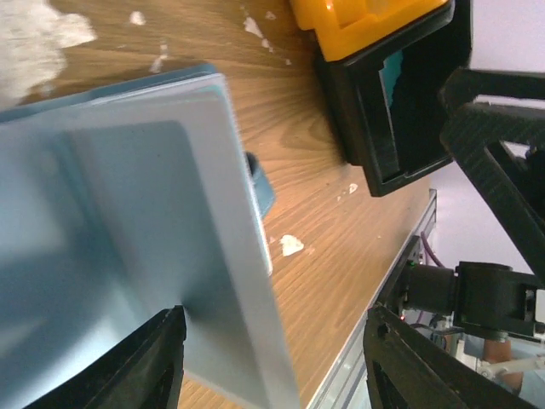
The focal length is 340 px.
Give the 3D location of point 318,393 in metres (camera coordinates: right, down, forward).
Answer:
(0.039, 0.150, 0.269)

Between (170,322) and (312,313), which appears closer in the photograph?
(170,322)

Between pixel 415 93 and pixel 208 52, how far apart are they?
0.24 m

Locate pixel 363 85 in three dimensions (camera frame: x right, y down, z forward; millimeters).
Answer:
(53, -70, 191)

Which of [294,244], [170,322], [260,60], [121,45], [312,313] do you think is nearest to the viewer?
[170,322]

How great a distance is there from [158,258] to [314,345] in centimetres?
19.2

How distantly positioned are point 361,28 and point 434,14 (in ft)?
0.13

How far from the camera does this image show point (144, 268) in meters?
0.11

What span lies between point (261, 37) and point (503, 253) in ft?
2.31

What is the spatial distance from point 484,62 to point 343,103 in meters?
0.53

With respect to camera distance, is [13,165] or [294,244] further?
[294,244]

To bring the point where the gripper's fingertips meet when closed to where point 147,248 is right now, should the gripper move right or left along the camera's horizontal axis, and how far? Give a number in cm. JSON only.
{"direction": "left", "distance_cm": 3.8}

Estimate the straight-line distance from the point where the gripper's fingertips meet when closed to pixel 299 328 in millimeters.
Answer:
147

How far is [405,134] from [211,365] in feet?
0.81

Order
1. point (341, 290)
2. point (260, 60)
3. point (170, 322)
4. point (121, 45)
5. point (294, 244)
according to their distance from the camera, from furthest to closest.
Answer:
point (341, 290), point (294, 244), point (260, 60), point (121, 45), point (170, 322)

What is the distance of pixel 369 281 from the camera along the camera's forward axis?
360 millimetres

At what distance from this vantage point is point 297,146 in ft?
0.69

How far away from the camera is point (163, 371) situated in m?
0.08

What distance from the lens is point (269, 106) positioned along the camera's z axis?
0.598 feet

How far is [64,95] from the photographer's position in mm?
97

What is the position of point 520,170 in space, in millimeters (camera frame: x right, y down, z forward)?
(123, -18, 163)

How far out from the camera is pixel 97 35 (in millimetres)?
103

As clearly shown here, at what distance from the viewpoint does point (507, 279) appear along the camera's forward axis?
374 millimetres

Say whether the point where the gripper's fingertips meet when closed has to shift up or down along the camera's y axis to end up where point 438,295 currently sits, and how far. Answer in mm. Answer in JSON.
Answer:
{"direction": "down", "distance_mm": 76}

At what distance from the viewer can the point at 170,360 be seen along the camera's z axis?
0.09 m

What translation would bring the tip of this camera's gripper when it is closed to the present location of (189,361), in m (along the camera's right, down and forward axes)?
(-0.029, 0.019, 0.021)

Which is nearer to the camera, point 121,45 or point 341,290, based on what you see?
point 121,45
